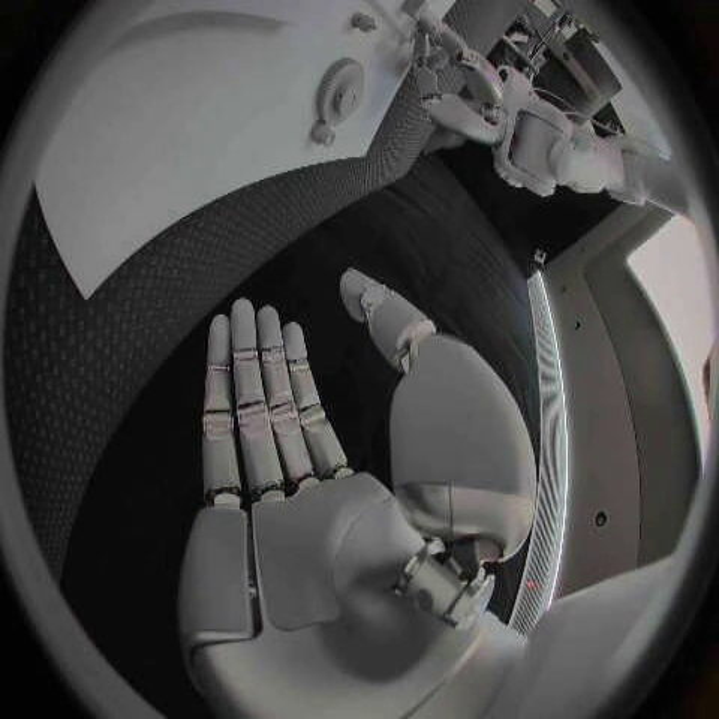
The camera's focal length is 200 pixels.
Question: Which one is less deep in the scene, point (183, 270) or point (174, 319)?
Answer: point (183, 270)

Question: Seen from the camera, which is farther off, point (174, 303) or point (373, 158)?
Answer: point (373, 158)

Question: farther from camera: point (349, 196) than point (210, 234)?
Answer: yes

Question: What's the distance from my viewpoint to point (417, 259)?
Answer: 1104 mm

